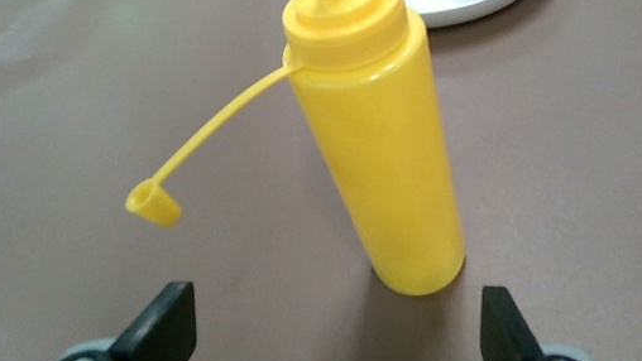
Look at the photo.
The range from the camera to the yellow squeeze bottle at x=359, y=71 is 142 millimeters.
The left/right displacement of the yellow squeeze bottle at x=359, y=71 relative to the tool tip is 6 millimeters right.
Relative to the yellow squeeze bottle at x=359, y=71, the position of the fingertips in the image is lower.
